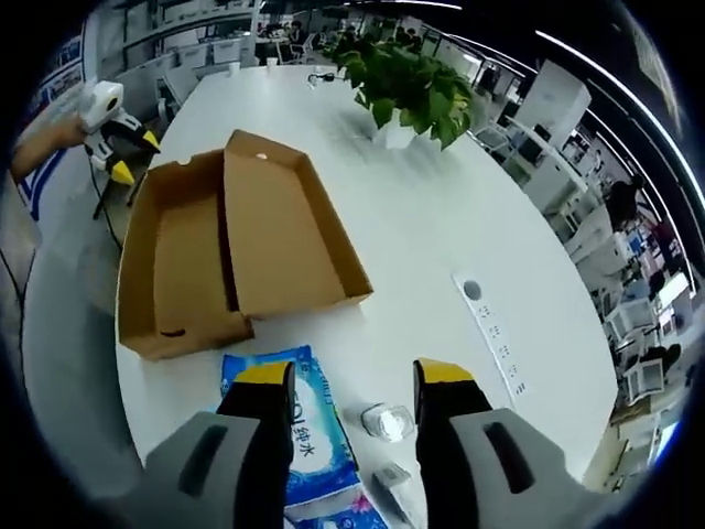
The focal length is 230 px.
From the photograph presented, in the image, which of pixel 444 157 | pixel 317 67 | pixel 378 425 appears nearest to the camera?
pixel 378 425

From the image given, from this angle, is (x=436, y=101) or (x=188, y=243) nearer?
(x=188, y=243)

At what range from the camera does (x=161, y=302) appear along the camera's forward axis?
24.6 cm

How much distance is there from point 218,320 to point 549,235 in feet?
2.933

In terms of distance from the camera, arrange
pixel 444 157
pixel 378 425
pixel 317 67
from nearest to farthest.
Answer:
pixel 378 425, pixel 444 157, pixel 317 67

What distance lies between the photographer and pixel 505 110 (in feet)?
11.408

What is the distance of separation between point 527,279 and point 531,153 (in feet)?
15.032

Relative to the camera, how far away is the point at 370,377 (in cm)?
26.8

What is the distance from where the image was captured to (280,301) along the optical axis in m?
0.231

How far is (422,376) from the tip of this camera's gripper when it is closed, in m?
0.046

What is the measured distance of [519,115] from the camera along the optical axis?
3.287 m

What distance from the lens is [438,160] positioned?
619 mm

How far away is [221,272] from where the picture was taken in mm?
295

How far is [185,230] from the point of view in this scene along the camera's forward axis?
0.316m

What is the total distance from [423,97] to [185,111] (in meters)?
0.823

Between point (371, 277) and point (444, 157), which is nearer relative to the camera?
point (371, 277)

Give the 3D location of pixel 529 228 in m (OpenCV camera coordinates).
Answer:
(0.532, -0.097, 0.554)

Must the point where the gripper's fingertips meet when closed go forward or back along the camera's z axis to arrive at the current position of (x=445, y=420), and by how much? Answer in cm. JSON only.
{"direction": "back", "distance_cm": 7.3}

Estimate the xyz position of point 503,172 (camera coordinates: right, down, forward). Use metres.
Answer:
(0.593, -0.347, 0.730)

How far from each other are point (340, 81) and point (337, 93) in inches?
10.78

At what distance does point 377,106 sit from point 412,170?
193 millimetres

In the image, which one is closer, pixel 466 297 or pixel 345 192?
pixel 466 297

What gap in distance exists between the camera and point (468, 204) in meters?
0.523

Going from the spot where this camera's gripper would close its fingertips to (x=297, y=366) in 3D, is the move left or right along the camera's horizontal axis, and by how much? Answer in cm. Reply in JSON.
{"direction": "left", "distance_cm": 7.1}

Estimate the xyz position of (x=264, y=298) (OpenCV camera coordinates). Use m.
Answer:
(-0.089, 0.038, 0.220)

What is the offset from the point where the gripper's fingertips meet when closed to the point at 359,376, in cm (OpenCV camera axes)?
(-0.4, 9.0, 13.9)

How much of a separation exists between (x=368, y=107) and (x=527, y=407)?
766 millimetres
